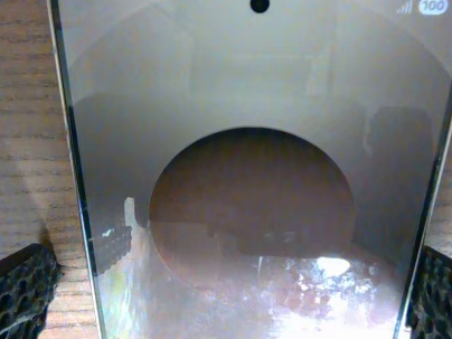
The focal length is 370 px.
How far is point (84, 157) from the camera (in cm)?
7.9
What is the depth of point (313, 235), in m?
0.087
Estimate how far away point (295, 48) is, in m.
0.070
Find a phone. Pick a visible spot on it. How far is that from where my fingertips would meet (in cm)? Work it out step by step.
Where the fingertips would meet: at (225, 266), depth: about 9.5 cm
Phone: at (261, 85), depth: about 7.3 cm
Forward = object depth - fingertip depth = 7.3 - 9.5 = -2.2 cm
Right of the fingertips: about 0.7 cm
Down from the fingertips: about -4.4 cm
Distance = sqrt(forward^2 + right^2 + down^2) = sqrt((-2.2)^2 + 0.7^2 + (-4.4)^2) = 5.0 cm
